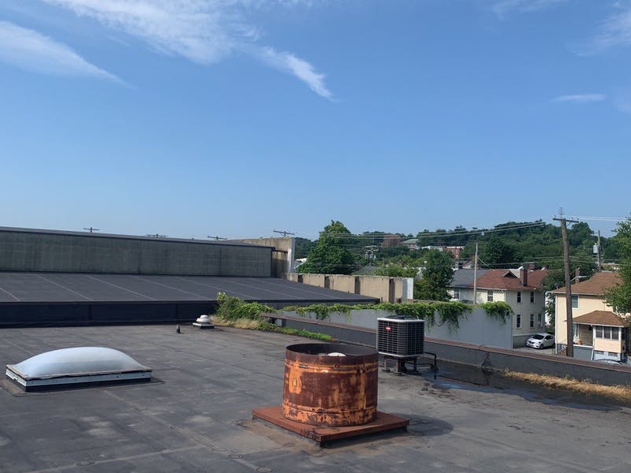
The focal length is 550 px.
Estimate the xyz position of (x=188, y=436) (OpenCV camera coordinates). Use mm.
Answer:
(-1737, 2752, 7688)

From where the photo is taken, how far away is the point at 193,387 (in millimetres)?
11102

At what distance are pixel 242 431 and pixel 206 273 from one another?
1210 inches

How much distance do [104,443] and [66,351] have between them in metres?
4.28

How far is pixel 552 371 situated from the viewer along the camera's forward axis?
12586 mm

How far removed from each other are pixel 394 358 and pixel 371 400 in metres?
5.71

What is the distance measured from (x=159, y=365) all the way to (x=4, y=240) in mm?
21560

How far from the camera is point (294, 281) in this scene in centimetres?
4126

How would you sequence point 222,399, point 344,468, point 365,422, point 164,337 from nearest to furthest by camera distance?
point 344,468 → point 365,422 → point 222,399 → point 164,337

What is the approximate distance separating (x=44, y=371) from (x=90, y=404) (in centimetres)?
156

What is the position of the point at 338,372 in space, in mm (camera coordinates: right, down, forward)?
(321, 1861, 7551)

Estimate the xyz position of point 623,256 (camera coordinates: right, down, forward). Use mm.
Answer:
(23126, 1517, 40600)

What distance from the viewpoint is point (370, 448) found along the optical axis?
7245 millimetres

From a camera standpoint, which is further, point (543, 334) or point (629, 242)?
point (543, 334)

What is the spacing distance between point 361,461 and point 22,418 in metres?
5.13

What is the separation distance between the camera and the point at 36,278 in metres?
29.2

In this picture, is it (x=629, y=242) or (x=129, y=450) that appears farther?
(x=629, y=242)

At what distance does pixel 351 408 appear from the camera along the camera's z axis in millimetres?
7595

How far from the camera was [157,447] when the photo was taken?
23.4 feet

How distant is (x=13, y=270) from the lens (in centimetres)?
3082

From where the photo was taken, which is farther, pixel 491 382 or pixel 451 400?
pixel 491 382

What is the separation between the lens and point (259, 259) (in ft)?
136

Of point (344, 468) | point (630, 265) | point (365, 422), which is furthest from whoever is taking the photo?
point (630, 265)
